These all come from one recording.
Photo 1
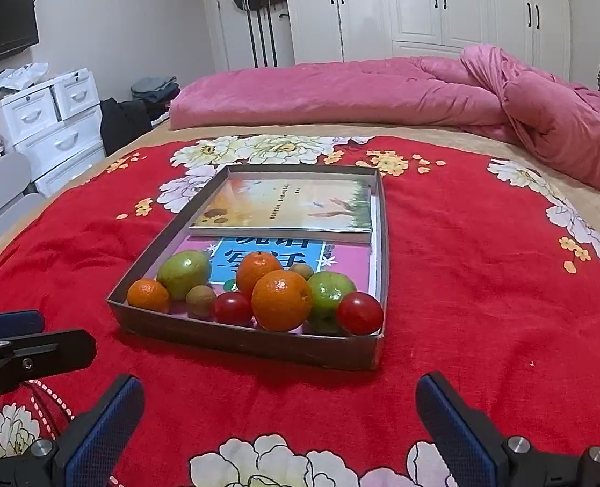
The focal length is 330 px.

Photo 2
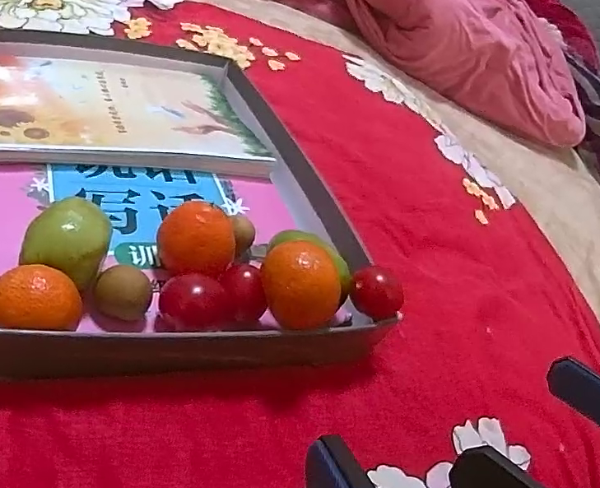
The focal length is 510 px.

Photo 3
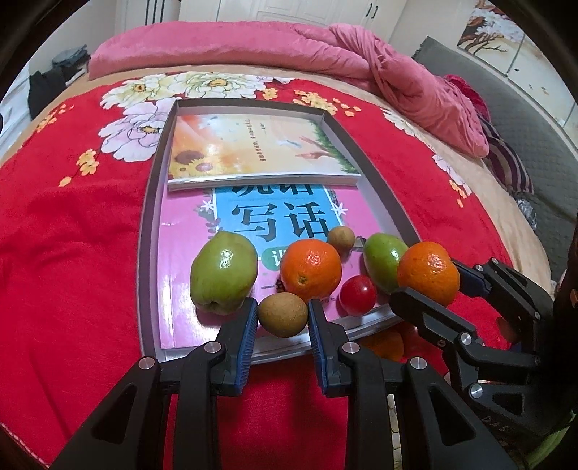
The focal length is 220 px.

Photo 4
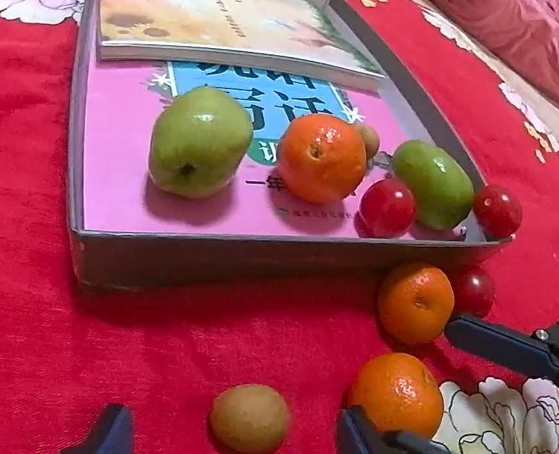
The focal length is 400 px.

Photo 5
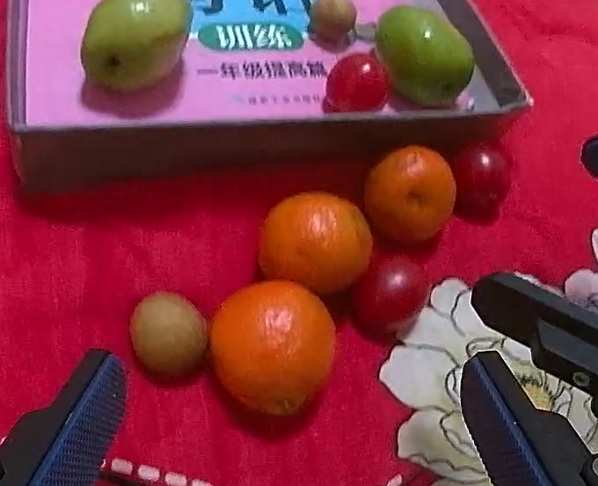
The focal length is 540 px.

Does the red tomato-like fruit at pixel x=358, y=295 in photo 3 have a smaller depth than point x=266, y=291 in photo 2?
Yes.
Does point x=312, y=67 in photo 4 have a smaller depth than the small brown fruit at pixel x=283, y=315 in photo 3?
No.
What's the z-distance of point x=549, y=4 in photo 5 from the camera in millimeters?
352
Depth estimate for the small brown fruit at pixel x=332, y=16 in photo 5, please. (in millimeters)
244
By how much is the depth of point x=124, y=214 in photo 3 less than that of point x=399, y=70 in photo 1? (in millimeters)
918
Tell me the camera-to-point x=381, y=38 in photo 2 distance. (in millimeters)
792
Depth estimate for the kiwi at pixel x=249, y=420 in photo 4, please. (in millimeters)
116
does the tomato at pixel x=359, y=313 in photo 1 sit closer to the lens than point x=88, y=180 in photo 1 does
Yes.
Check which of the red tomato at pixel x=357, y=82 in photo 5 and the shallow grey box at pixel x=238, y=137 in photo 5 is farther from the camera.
red tomato
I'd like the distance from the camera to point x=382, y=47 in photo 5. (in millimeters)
240
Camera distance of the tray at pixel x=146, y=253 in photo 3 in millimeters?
124
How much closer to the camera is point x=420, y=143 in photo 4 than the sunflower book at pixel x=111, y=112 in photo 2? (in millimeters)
125
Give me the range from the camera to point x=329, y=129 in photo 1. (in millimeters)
734
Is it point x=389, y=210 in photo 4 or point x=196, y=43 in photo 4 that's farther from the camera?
point x=196, y=43 in photo 4
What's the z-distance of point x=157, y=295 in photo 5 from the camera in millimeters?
173
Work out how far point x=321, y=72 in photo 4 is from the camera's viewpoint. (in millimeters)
268
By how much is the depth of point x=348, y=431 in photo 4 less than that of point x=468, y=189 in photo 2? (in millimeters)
411
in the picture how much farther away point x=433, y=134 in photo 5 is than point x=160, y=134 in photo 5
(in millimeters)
53
